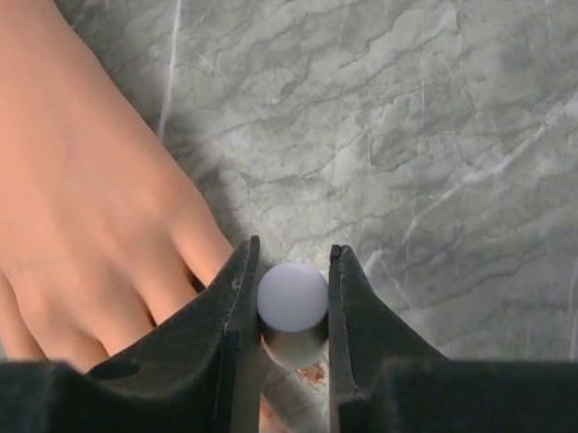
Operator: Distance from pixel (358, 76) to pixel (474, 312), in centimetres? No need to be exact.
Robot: About 8 cm apart.
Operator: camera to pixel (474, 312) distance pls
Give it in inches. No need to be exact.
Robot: Close to 7 in.
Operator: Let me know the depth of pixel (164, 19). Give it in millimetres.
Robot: Maybe 215 mm.
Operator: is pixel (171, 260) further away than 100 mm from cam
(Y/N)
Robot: Y.
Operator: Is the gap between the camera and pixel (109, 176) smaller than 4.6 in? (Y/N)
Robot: N.
